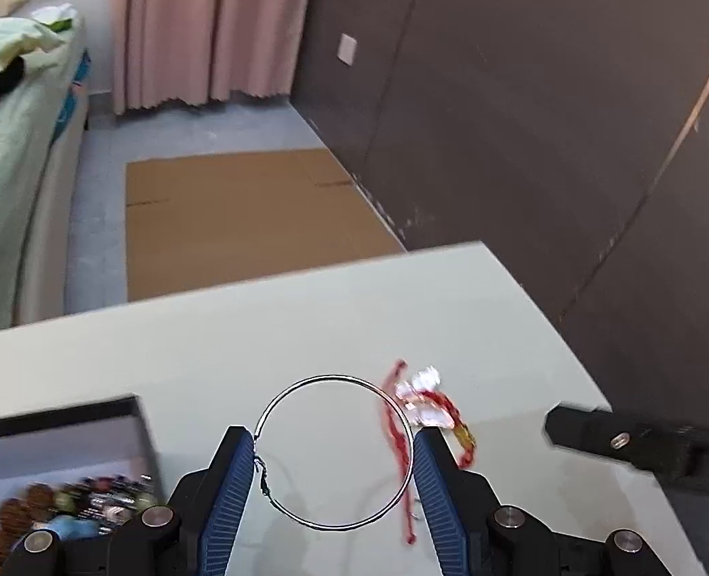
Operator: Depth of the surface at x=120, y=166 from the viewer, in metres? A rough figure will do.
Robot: about 1.11 metres
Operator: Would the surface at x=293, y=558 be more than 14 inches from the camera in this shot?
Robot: no
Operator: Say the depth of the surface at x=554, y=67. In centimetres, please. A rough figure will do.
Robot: about 60 centimetres
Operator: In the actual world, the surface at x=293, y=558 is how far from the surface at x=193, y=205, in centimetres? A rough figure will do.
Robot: about 102 centimetres
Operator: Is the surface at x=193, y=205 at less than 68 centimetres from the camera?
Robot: no
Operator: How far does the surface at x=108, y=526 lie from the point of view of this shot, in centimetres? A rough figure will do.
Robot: about 13 centimetres
